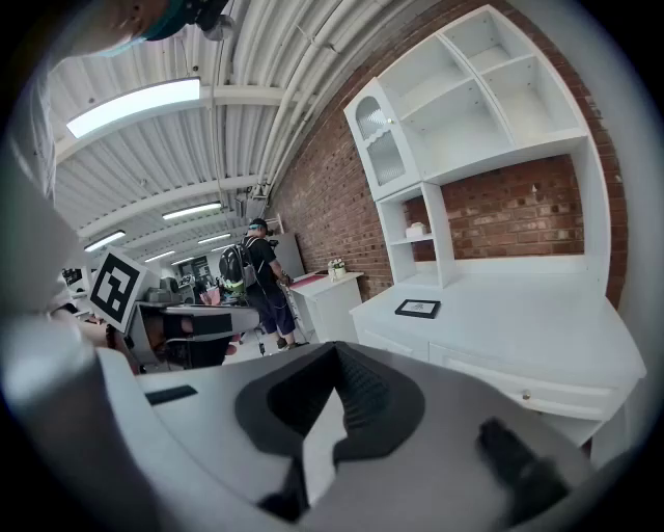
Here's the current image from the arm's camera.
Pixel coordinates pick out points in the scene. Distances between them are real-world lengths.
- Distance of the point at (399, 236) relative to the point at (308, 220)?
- 62.7 in
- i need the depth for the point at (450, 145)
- 23.3 in
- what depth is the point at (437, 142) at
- 25.2 in
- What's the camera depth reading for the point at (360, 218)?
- 55.6 in
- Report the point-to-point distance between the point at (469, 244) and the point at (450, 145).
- 22.0 in
